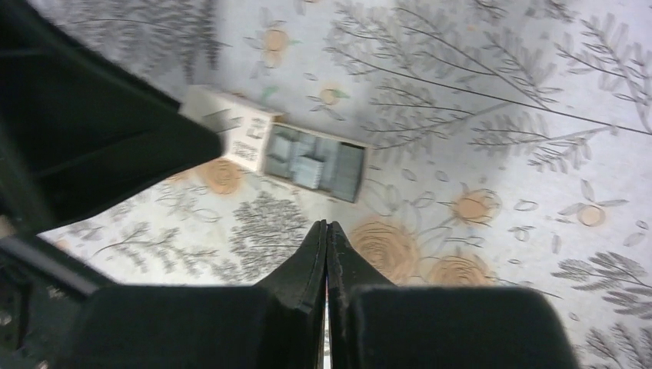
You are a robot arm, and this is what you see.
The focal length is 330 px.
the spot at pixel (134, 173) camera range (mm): 148
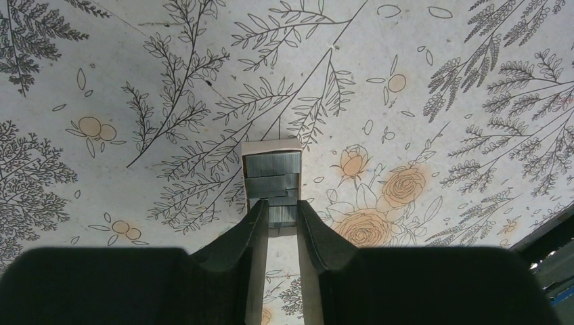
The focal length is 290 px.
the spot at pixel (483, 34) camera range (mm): 139
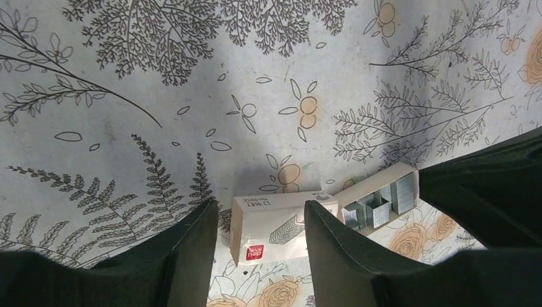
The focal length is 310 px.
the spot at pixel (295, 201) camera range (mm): 158
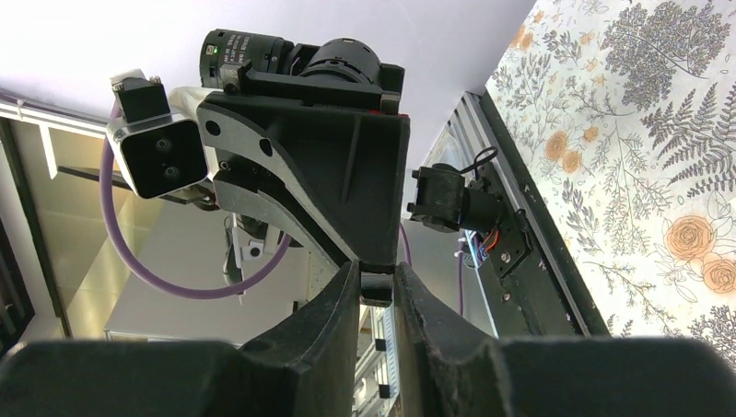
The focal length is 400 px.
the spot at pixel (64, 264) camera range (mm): 3044
